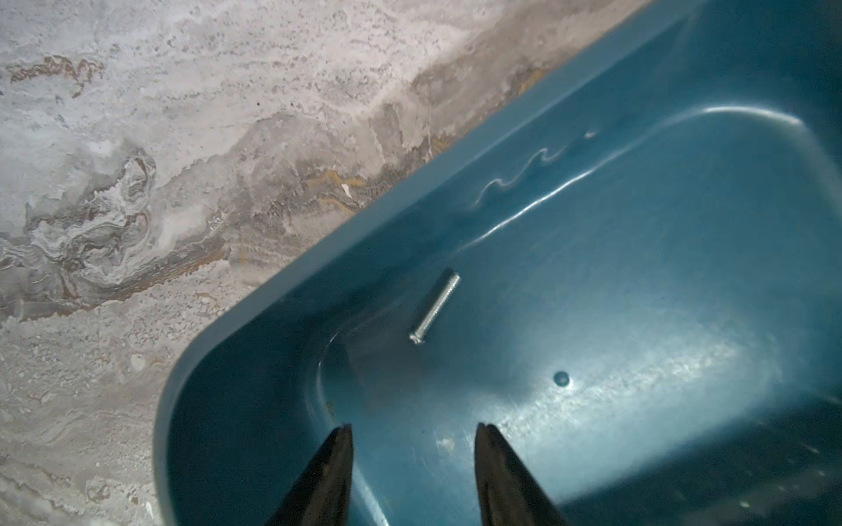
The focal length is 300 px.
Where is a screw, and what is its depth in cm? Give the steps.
Pixel: (419, 333)
Opposite edges: (413, 342), (459, 276)
Span in the image = √((459 − 413)² + (342 − 276)²) = 80 px
True span ≈ 3.4 cm
Depth = focal length × true span ÷ span in the image = 300 × 3.4 ÷ 80 = 12.8 cm
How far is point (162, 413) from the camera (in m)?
0.092
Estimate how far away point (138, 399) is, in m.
0.171
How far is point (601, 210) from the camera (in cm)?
11.3
